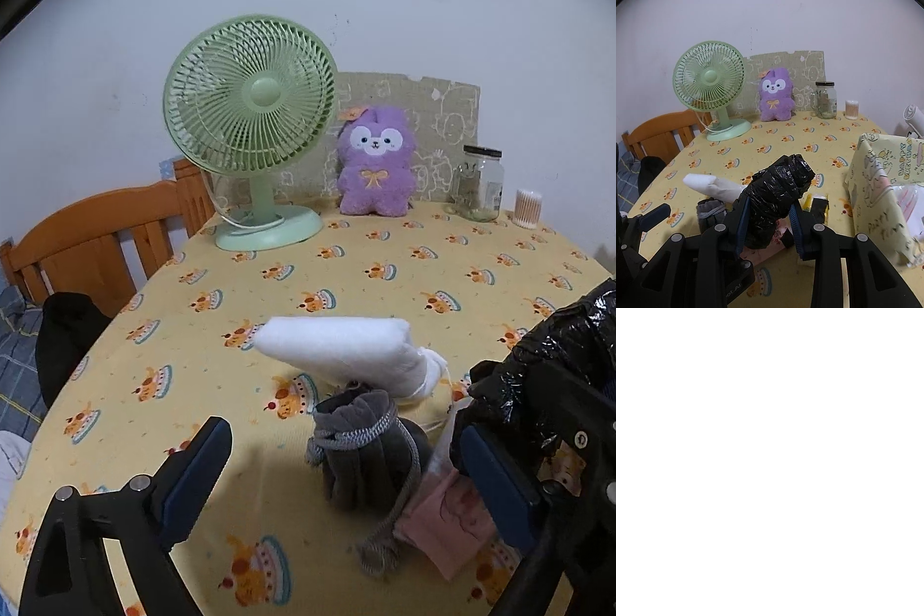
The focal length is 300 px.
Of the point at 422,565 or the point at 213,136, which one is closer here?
the point at 422,565

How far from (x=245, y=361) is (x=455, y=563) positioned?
19.8cm

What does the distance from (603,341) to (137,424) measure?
0.270m

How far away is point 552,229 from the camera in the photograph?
47.1 centimetres

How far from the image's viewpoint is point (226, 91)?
0.270 meters

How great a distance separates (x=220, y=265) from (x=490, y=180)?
1.548 feet

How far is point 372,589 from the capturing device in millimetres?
90

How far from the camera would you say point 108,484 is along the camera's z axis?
0.144 meters

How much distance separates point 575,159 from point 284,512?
0.865 meters

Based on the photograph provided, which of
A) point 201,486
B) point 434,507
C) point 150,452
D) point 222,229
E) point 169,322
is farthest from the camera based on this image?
point 222,229

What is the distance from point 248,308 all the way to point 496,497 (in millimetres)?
266

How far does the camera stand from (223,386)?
212 mm

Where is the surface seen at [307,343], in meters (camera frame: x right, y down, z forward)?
(-0.001, 0.015, 0.129)

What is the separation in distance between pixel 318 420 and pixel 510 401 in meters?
0.081

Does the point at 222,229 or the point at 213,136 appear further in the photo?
the point at 222,229

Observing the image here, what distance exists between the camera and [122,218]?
63.2 centimetres

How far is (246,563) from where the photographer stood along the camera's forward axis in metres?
0.107

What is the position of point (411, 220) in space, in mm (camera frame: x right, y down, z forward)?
(171, -151, 481)

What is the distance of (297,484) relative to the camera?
144 mm

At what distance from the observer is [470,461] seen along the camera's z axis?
0.281ft

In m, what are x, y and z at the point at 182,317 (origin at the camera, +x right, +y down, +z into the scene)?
(-0.130, 0.008, 0.296)

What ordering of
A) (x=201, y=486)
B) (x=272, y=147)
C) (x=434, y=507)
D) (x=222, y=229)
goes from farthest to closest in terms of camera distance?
(x=222, y=229) → (x=272, y=147) → (x=434, y=507) → (x=201, y=486)

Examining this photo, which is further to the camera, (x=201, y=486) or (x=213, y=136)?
(x=213, y=136)
